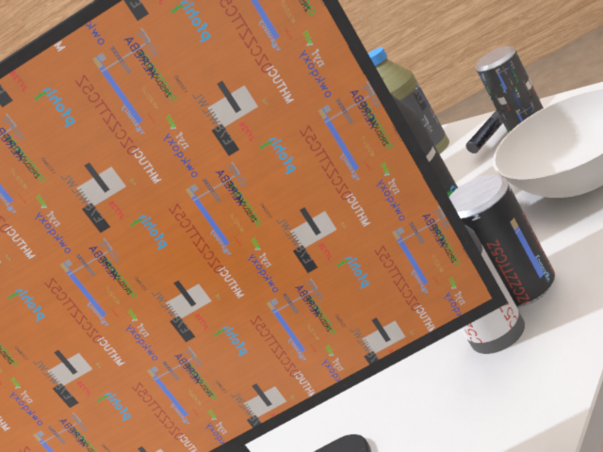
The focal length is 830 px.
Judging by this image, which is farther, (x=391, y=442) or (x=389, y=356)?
(x=391, y=442)

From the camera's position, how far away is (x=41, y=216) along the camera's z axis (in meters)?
0.588

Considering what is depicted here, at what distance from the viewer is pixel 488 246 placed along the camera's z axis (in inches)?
31.06

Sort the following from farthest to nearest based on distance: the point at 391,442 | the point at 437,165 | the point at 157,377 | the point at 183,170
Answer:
the point at 437,165, the point at 391,442, the point at 157,377, the point at 183,170

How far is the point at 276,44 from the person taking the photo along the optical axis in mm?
552

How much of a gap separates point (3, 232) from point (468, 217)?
41.2cm

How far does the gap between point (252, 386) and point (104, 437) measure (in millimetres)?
127

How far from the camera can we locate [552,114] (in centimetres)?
101.2

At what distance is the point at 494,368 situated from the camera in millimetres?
770

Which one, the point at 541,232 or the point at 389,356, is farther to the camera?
the point at 541,232

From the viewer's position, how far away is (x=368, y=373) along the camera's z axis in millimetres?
662

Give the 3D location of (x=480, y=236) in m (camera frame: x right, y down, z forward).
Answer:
(0.169, 0.010, 0.786)

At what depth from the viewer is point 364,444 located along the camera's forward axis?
2.509ft

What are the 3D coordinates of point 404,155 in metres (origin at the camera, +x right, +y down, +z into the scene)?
(0.073, -0.050, 0.591)

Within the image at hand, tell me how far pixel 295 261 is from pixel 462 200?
24.8 cm

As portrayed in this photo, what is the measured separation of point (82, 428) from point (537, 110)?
0.679 meters

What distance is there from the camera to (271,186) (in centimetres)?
59.2
